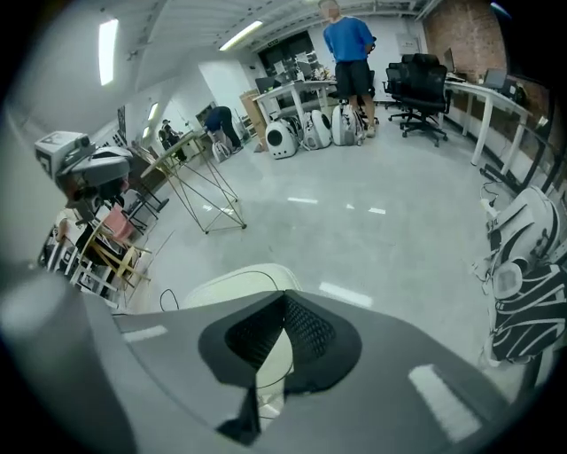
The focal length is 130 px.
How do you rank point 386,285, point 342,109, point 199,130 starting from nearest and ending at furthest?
point 386,285 < point 342,109 < point 199,130

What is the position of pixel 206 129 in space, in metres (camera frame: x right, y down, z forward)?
(-1.597, -1.971, 2.169)

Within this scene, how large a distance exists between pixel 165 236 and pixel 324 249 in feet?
5.884

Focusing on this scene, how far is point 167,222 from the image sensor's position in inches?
61.67

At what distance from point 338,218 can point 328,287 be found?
388 millimetres

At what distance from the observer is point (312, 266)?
1.999 feet

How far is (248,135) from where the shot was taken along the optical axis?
10.074 ft

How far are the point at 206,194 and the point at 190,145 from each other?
3.542 metres

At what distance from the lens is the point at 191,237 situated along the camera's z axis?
1.078 meters

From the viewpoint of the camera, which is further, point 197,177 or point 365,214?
point 197,177

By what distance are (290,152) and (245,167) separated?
68.5 cm

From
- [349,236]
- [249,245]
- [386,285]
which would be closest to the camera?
[386,285]

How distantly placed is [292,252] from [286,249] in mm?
40

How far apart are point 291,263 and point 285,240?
5.77 inches

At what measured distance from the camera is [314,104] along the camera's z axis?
344.0cm

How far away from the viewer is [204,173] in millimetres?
2406

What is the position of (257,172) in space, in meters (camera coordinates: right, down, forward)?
(-0.315, -0.609, 1.482)

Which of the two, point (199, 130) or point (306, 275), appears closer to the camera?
point (306, 275)

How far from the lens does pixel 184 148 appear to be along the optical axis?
3.444 metres

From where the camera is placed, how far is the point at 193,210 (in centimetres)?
143.4

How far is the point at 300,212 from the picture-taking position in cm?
85.3

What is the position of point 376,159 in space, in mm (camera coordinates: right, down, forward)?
(833, -588, 985)
